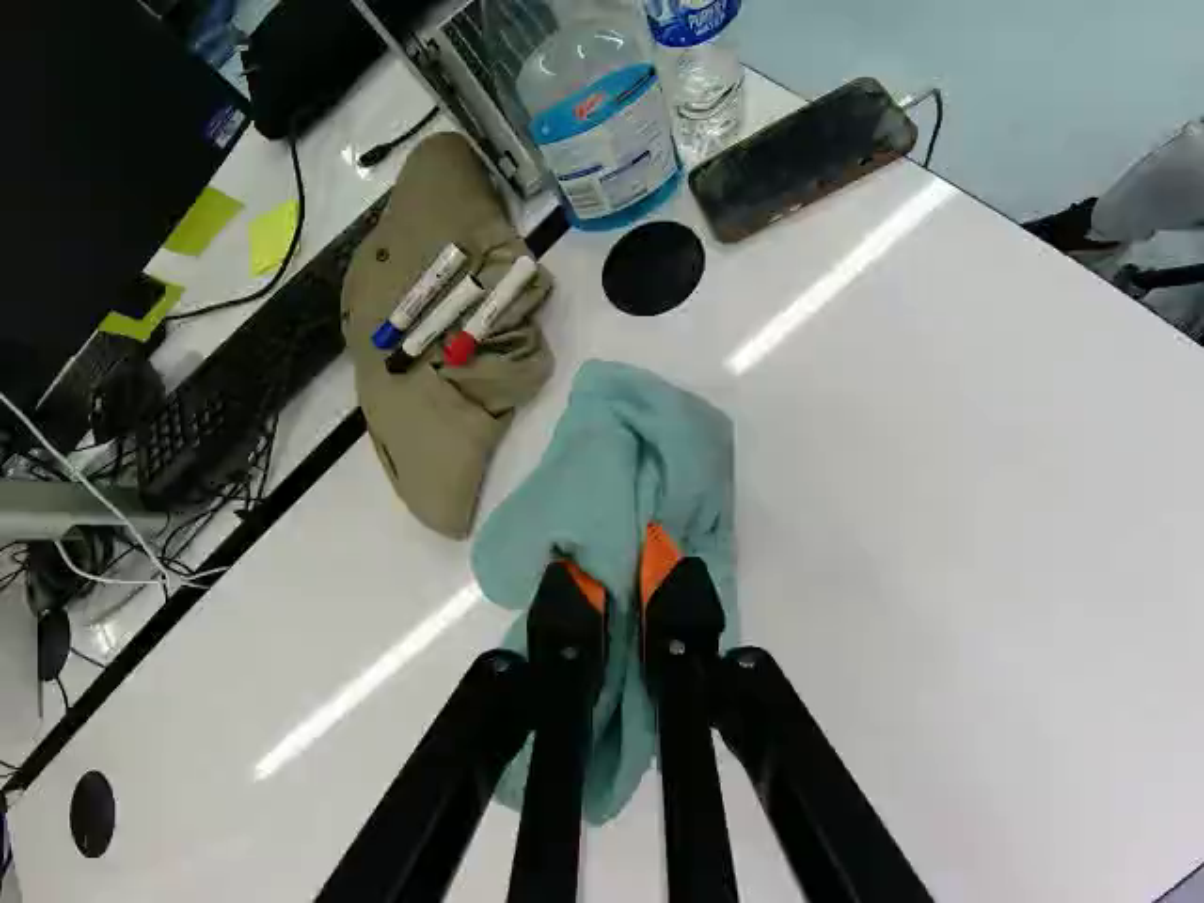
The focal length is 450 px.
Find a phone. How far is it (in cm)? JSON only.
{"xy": [855, 130], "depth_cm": 34.6}
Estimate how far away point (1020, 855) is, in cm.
23.9
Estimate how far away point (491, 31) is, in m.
0.28
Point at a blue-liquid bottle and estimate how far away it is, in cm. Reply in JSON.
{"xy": [584, 95], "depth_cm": 29.9}
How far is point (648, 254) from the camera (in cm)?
39.1
